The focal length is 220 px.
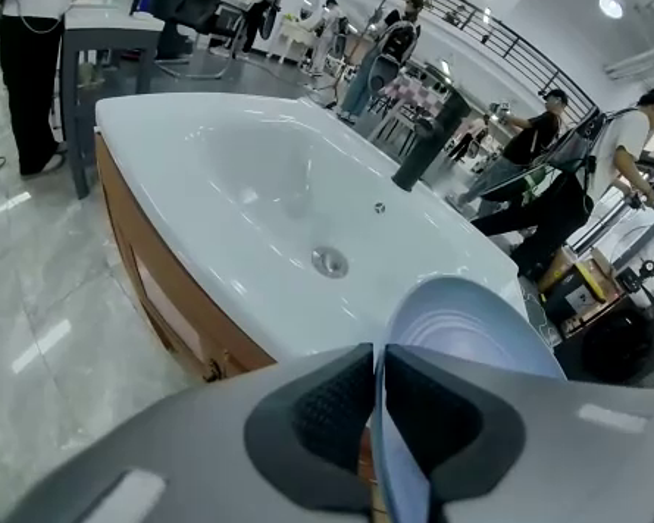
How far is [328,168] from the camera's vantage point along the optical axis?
13.86 inches

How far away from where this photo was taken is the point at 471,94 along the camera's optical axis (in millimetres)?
3155

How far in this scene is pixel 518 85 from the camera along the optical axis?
8.260ft

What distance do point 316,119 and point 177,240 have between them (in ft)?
1.201

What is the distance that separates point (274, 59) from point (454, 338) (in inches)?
165.61

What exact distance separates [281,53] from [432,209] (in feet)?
13.516

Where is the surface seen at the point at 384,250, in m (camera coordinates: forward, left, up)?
(0.336, -0.088, 0.017)

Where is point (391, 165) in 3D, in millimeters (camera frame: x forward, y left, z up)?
(385, -119, 185)

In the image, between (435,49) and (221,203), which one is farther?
(435,49)

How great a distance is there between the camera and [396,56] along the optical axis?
149.5 centimetres

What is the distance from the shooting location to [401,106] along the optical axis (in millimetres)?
1425

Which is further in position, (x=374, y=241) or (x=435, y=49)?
(x=435, y=49)

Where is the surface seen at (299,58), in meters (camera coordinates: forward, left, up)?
(2.944, 0.652, 3.397)

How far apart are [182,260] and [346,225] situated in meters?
0.253

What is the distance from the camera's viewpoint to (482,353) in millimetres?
155

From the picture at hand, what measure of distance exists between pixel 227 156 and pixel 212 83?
6.571 feet

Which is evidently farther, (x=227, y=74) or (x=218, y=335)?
(x=227, y=74)

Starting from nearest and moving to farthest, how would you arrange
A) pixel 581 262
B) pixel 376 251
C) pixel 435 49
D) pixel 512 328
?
pixel 512 328 < pixel 376 251 < pixel 581 262 < pixel 435 49

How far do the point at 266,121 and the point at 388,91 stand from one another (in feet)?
5.358

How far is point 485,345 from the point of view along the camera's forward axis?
15.8cm

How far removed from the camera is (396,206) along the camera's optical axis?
342 millimetres

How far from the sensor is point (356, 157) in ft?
1.195

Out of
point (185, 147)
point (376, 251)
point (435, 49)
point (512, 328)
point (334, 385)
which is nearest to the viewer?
point (334, 385)
